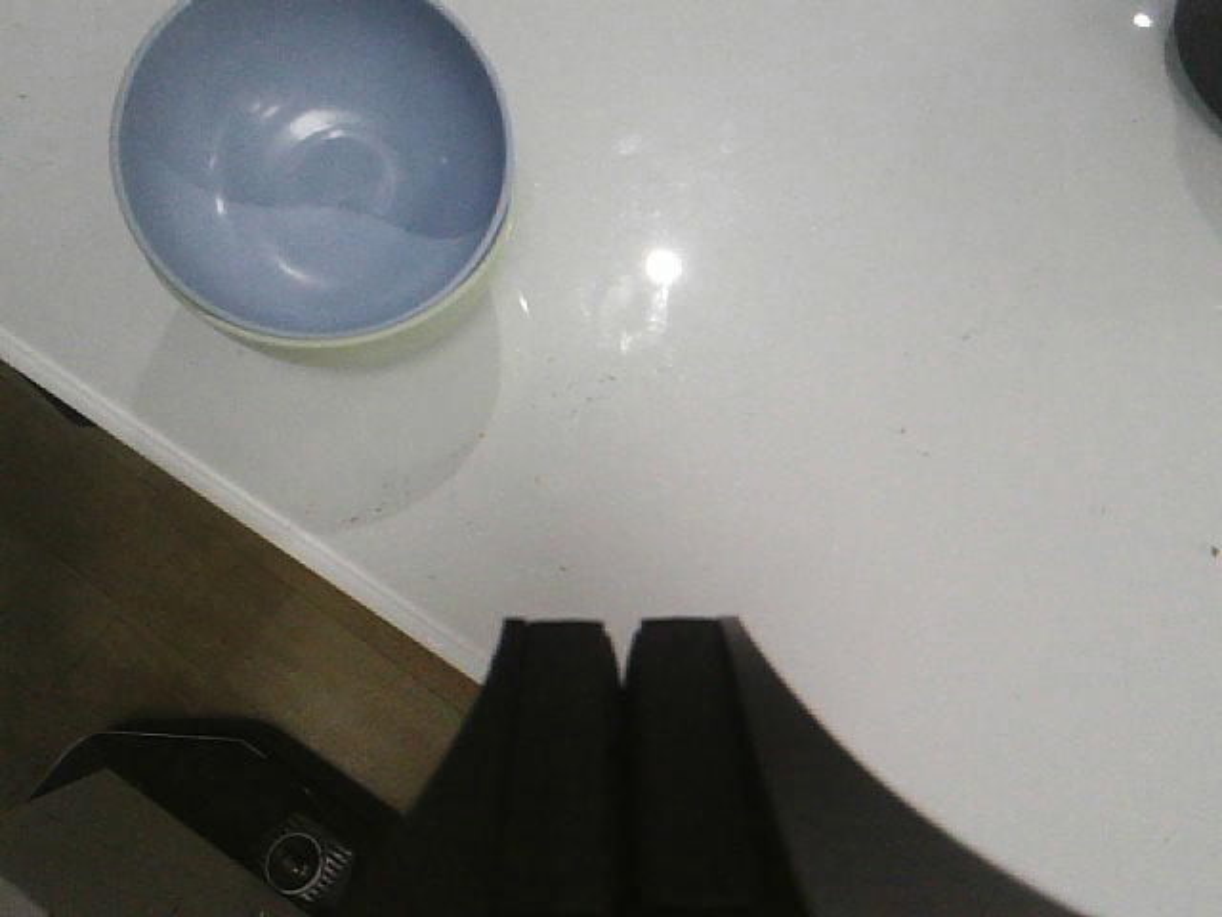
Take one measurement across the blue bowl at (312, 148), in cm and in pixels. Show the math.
Real size ≈ 13.0 cm
Edge pixels: (113, 171), (508, 171)
Size in pixels = 508 - 113 = 395 px
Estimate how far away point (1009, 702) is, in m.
0.34
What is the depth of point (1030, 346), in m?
0.39
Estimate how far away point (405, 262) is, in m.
0.37
